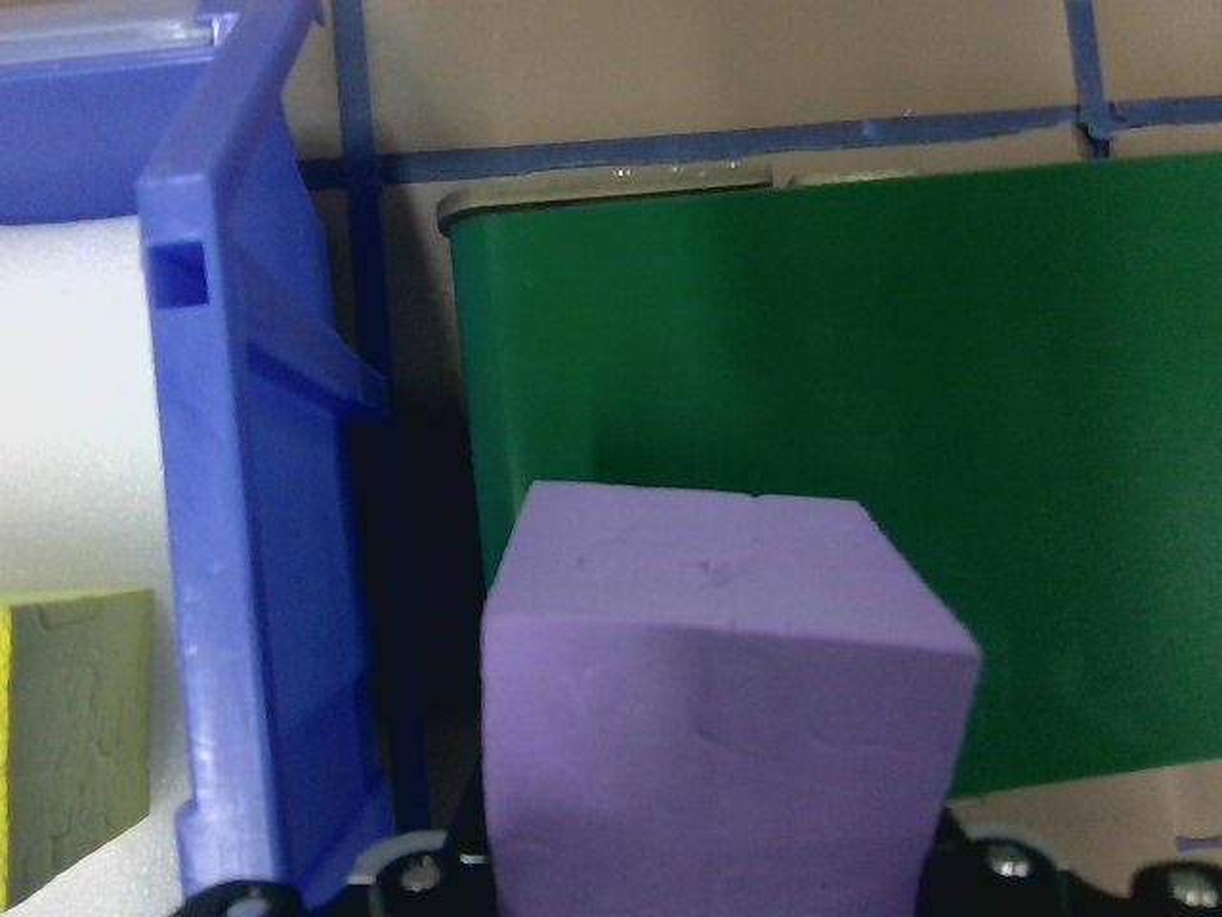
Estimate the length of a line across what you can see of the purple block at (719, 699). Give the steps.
Real span ≈ 5.9 cm
Edge pixels: (482, 699), (972, 699)
Span in pixels = 972 − 482 = 490 px
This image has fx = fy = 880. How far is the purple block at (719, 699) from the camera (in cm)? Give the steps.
Depth = focal length × real span / span in pixels = 880 × 5.9 / 490 = 10.6 cm
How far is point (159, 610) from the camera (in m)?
0.23
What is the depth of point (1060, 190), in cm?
21.5
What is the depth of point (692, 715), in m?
0.11
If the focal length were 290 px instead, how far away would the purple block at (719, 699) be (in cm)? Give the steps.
Depth = focal length × real span / span in pixels = 290 × 5.9 / 490 = 3.5 cm
